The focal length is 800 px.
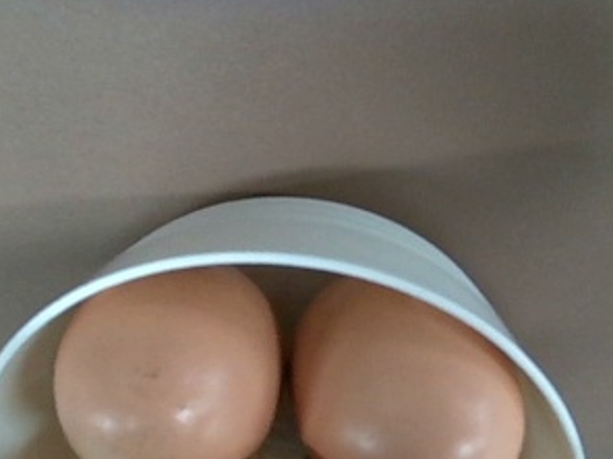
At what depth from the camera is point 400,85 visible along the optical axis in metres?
0.160

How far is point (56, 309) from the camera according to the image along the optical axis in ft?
0.445

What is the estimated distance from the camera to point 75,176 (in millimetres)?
174

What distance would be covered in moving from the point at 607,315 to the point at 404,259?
0.064 metres

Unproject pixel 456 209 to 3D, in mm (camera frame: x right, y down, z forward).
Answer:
(32, -4, 170)

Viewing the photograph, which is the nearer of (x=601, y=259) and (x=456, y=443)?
(x=456, y=443)

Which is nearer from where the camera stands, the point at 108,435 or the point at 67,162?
the point at 108,435

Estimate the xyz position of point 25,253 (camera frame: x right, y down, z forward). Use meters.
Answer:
(-0.063, 0.006, 0.183)

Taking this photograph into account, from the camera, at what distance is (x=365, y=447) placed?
5.29 inches

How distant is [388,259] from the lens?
0.455 feet

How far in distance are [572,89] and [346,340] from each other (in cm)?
6.7

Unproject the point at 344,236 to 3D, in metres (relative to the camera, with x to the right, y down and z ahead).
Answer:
(0.007, 0.002, 0.146)

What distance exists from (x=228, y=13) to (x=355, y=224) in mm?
46

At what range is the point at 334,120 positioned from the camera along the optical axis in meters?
0.164

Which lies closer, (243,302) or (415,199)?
(243,302)

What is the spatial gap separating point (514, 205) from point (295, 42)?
5.6 cm

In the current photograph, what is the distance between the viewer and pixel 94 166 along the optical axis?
0.172 metres

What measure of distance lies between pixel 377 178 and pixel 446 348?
4.8 cm

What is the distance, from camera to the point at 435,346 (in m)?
0.132

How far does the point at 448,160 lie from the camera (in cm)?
16.5

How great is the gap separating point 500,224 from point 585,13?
4.4 centimetres
